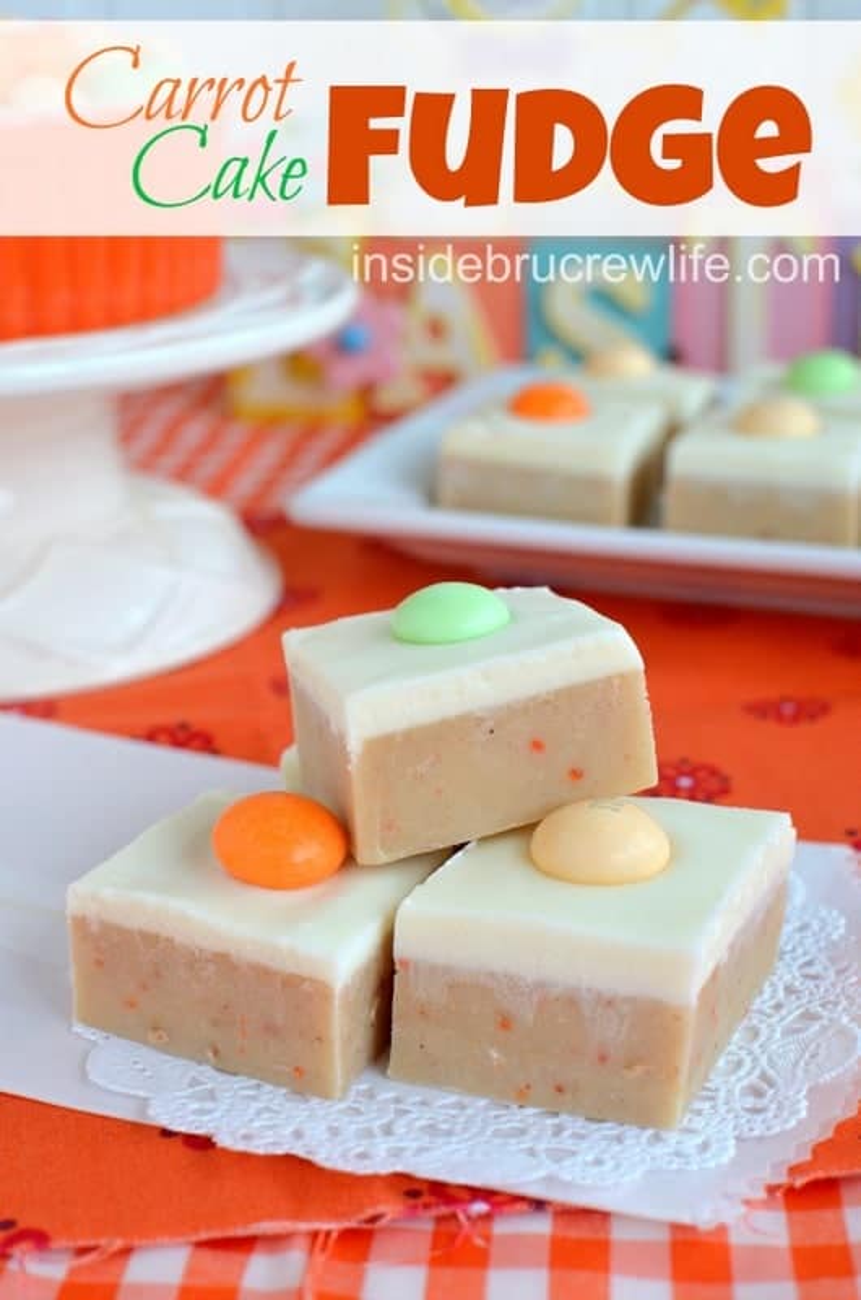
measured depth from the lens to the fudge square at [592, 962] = 29.0cm.
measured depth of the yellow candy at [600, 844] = 29.8cm.
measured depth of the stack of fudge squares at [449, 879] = 30.0cm.
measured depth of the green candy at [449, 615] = 31.4cm.
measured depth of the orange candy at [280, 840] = 30.2cm.
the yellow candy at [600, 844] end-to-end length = 1.4cm.
